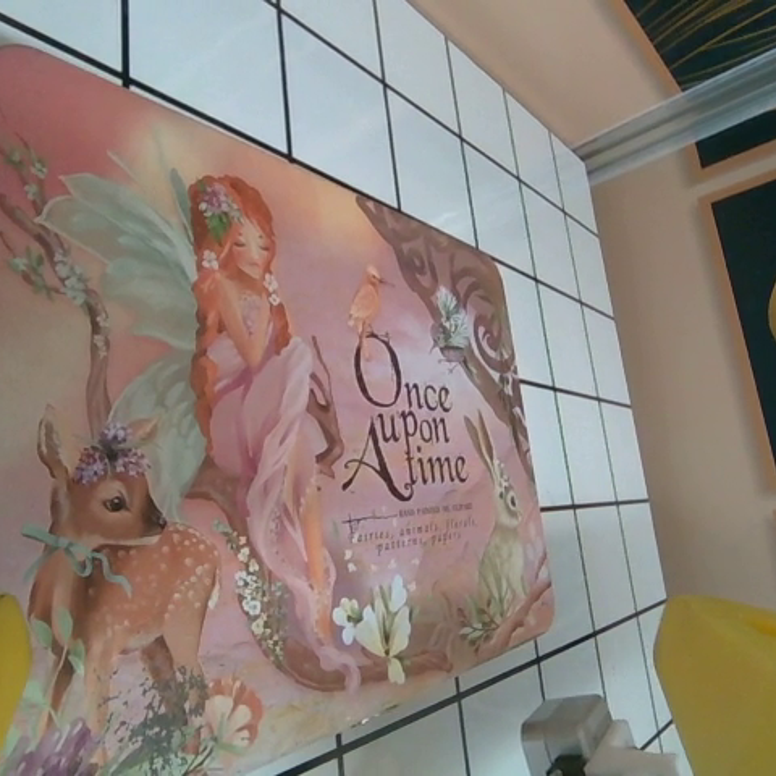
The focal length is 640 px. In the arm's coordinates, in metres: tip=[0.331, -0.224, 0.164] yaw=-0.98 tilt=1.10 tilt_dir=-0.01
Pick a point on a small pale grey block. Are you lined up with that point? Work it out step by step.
Small pale grey block: pixel (573, 736)
Going straight down, the gripper lands at: (102, 625)
Gap right in the image ≈ 0.168 m
Gap up in the image ≈ -0.035 m
Image right, in the arm's axes = (cos(yaw), sin(yaw)) = (cos(-0.98), sin(-0.98)) = (0.557, -0.830)
Image up, in the arm's axes = (-sin(yaw), cos(yaw)) = (0.830, 0.557)
Move = gap right · image right + gap up · image up = 0.168 · (0.557, -0.830) + (-0.035) · (0.830, 0.557) = (0.065, -0.159) m
New position = tip + move = (0.331, -0.224) + (0.065, -0.159) = (0.396, -0.383) m
Distance to move = √(0.065² + (-0.159)²) = 0.172 m
Lined up (within 0.02 m)? 0.172 ≥ 0.02, so no
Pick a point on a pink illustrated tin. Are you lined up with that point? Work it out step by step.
Pink illustrated tin: pixel (256, 372)
Going straight down, the gripper lands at: (102, 625)
Gap right in the image ≈ 0.038 m
Gap up in the image ≈ 0.070 m
Image right, in the arm's axes = (cos(yaw), sin(yaw)) = (cos(-0.98), sin(-0.98)) = (0.557, -0.830)
Image up, in the arm's axes = (-sin(yaw), cos(yaw)) = (0.830, 0.557)
Move = gap right · image right + gap up · image up = 0.038 · (0.557, -0.830) + 0.070 · (0.830, 0.557) = (0.079, 0.007) m
New position = tip + move = (0.331, -0.224) + (0.079, 0.007) = (0.410, -0.217) m
Distance to move = √(0.079² + 0.007²) = 0.079 m
Lined up (within 0.02 m)? 0.079 ≥ 0.02, so no
